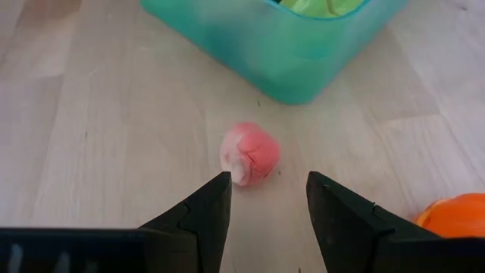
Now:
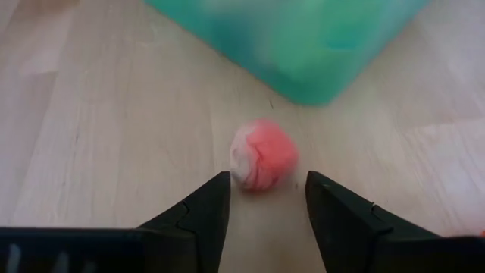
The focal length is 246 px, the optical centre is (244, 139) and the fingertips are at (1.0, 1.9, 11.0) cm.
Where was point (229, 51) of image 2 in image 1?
[222, 57]
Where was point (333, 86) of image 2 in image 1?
[311, 88]
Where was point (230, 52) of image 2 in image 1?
[223, 58]
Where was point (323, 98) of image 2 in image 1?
[303, 99]
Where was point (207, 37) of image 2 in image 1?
[202, 44]
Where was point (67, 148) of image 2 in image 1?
[78, 146]
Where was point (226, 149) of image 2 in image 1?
[219, 145]
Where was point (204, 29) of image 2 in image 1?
[200, 37]
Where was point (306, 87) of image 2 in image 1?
[288, 90]
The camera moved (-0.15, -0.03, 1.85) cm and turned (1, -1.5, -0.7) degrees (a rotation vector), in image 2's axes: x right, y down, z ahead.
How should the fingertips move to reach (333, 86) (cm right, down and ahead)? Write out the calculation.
Same point in image 1: (311, 88)
Lens distortion: small
Without the rotation = (311, 88) rotated by (-1, 1.5, 0.7) degrees = (318, 93)
Disparity in x = 318 − 333 = -15 px
Pixels from centre = 318 − 244 = 74 px
Depth = (focal length × move right − pixels from centre × move ahead) / disparity = (246 × (-0.15) − 74 × 1.85) / (-15) = (-36.9 − 136.9) / (-15) = -173.8 / (-15) = 11.6 cm
Right of the camera = (x − centre x) × depth / focal length = (333 − 244) × 11.6 / 246 = 4.2 cm
Down from the camera = (y − centre y) × depth / focal length = (86 − 139) × 11.6 / 246 = -2.5 cm
Offset = (right, down, depth) − fingertips = (4.2, -2.5, 11.6) − (1.0, 1.9, 11.0) = (3.2, -4.4, 0.6) cm
Between the fingers? no
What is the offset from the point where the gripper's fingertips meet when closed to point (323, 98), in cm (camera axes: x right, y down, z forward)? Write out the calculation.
Same point in image 1: (303, 99)
Lens distortion: small
Without the rotation = (303, 99) rotated by (-1, 1.5, 0.7) degrees = (310, 104)
Disparity in x = 310 − 323 = -13 px
Pixels from centre = 310 − 244 = 66 px
Depth = (focal length × move right − pixels from centre × move ahead) / disparity = (246 × (-0.15) − 66 × 1.85) / (-13) = (-36.9 − 122.1) / (-13) = -159 / (-13) = 12.2 cm
Right of the camera = (x − centre x) × depth / focal length = (323 − 244) × 12.2 / 246 = 3.9 cm
Down from the camera = (y − centre y) × depth / focal length = (98 − 139) × 12.2 / 246 = -2.0 cm
Offset = (right, down, depth) − fingertips = (3.9, -2.0, 12.2) − (1.0, 1.9, 11.0) = (2.9, -3.9, 1.2) cm
Between the fingers? no
